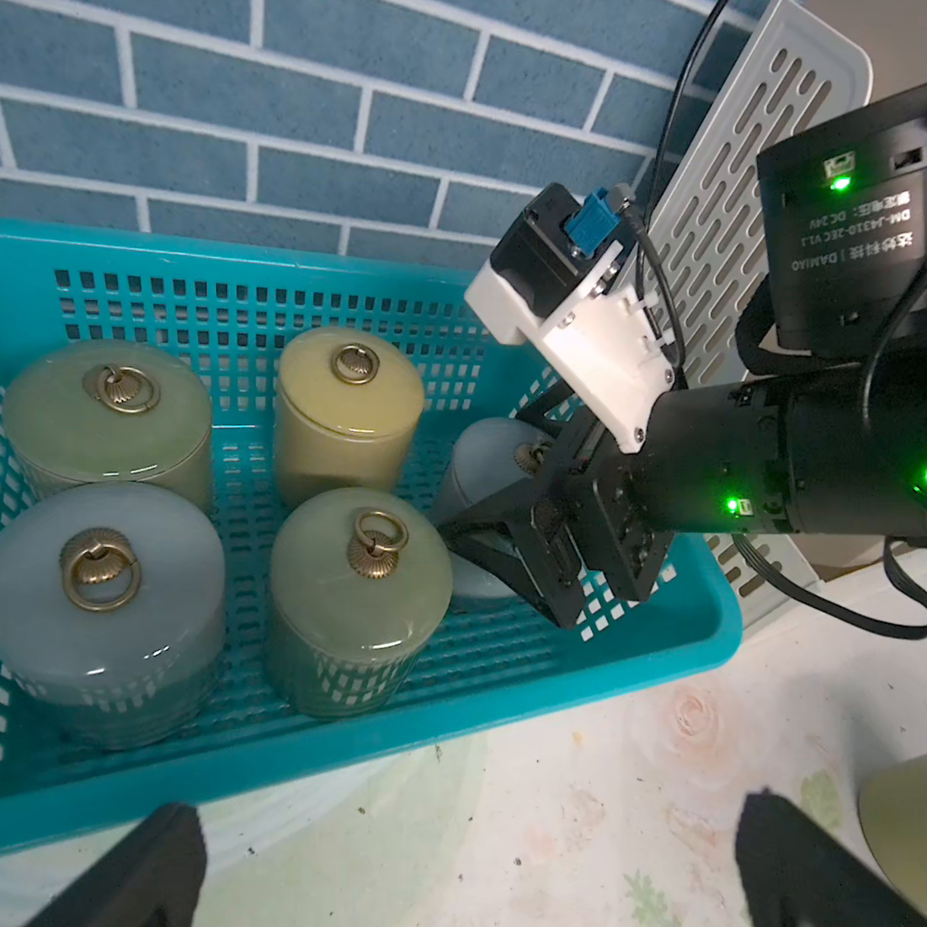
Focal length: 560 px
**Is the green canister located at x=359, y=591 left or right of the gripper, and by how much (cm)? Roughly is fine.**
Left by 5 centimeters

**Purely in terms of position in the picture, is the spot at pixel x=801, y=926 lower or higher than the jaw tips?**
Lower

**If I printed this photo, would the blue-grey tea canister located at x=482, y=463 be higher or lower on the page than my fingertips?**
Higher

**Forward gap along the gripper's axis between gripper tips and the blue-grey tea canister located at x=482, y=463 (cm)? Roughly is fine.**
Approx. 20 centimeters

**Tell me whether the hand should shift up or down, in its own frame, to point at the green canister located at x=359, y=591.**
Down

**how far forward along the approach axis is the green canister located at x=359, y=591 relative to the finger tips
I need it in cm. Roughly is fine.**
Approx. 13 centimeters

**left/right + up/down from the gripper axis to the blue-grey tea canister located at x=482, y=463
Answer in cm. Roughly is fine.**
Right by 1 centimeter / down by 3 centimeters

